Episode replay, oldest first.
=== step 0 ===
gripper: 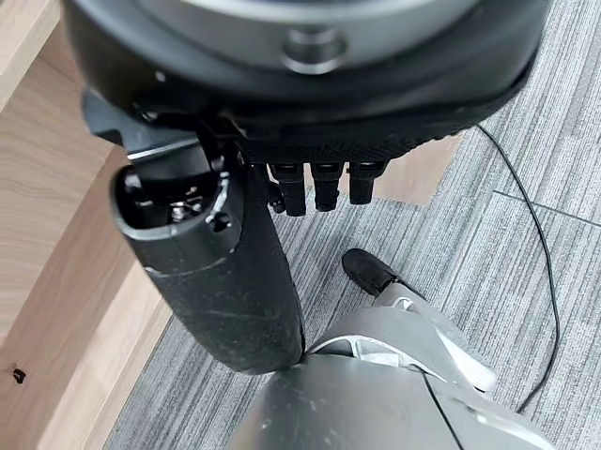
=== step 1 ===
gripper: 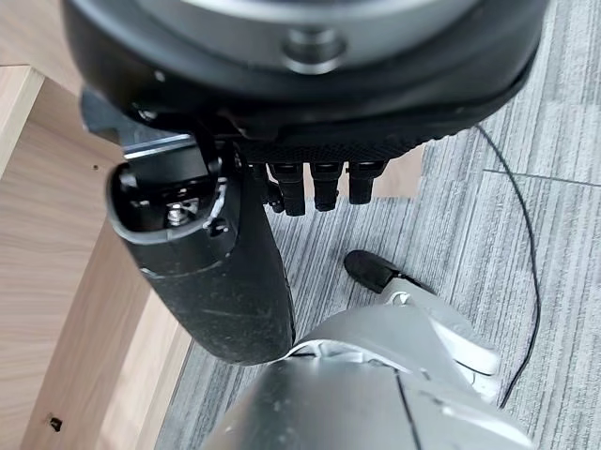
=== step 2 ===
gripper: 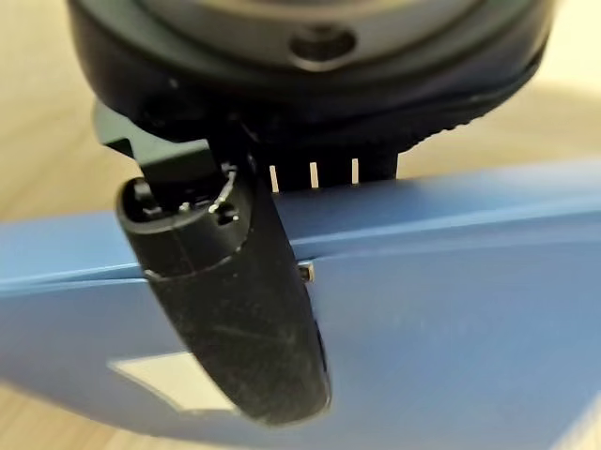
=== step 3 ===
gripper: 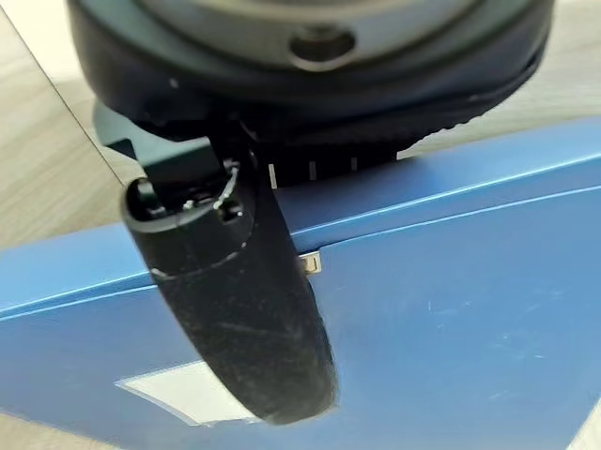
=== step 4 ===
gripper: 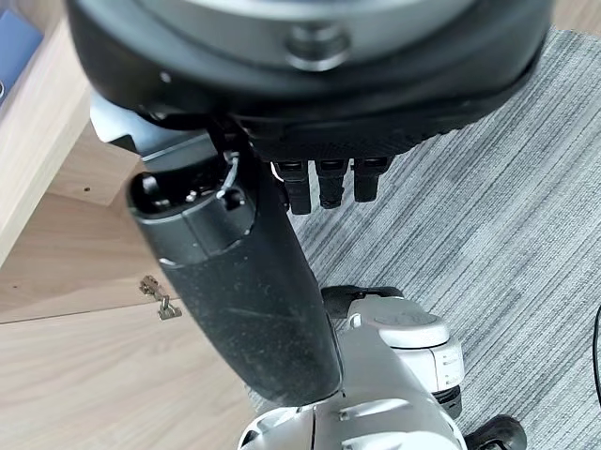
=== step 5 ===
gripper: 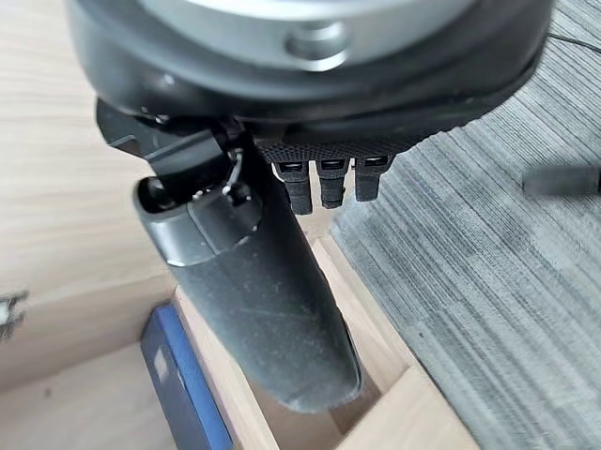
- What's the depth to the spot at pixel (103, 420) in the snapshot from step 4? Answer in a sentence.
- The estimated depth of the spot at pixel (103, 420) in the snapshot from step 4 from the camera is 13.7 in.
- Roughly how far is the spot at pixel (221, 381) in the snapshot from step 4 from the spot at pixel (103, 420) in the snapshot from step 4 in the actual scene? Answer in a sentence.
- Between the spot at pixel (221, 381) in the snapshot from step 4 and the spot at pixel (103, 420) in the snapshot from step 4, the distance is 8.9 in.
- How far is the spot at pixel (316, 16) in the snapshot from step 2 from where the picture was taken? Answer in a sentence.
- Measured from the camera, the spot at pixel (316, 16) in the snapshot from step 2 is 1.6 in away.
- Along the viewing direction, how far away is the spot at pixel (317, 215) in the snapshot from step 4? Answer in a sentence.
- The spot at pixel (317, 215) in the snapshot from step 4 has a depth from the camera of 24.5 in.
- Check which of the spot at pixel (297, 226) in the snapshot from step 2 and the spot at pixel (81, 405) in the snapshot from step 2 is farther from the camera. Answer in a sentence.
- Depth comparison of the spot at pixel (297, 226) in the snapshot from step 2 and the spot at pixel (81, 405) in the snapshot from step 2: the farther is the spot at pixel (81, 405) in the snapshot from step 2.
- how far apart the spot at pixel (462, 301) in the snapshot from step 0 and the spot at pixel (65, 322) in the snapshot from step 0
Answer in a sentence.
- The 3D distance between the spot at pixel (462, 301) in the snapshot from step 0 and the spot at pixel (65, 322) in the snapshot from step 0 comes to 30.3 in.
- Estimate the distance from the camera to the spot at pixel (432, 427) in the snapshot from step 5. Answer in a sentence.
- The spot at pixel (432, 427) in the snapshot from step 5 lies at roughly 22.4 in from the camera.
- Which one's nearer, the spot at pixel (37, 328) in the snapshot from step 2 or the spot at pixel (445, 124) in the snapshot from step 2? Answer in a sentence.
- Of the two, the spot at pixel (37, 328) in the snapshot from step 2 and the spot at pixel (445, 124) in the snapshot from step 2, the one nearest the camera is the spot at pixel (445, 124) in the snapshot from step 2.
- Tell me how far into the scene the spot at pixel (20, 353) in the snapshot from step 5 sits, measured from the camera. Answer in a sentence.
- The estimated depth of the spot at pixel (20, 353) in the snapshot from step 5 from the camera is 15.2 in.
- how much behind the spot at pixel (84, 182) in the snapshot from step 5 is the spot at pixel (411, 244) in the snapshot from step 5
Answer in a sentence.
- Along the optical axis, the spot at pixel (411, 244) in the snapshot from step 5 is offset behind the spot at pixel (84, 182) in the snapshot from step 5 by 15.4 in.
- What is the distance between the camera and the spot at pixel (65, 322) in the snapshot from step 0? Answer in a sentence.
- Looking through the camera, the spot at pixel (65, 322) in the snapshot from step 0 is about 22.6 in away.
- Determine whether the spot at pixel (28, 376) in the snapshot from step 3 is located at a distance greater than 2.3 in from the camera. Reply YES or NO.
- YES
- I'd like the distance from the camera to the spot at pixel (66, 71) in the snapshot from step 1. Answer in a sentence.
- In camera coordinates, the spot at pixel (66, 71) in the snapshot from step 1 has a depth of 10.4 in.
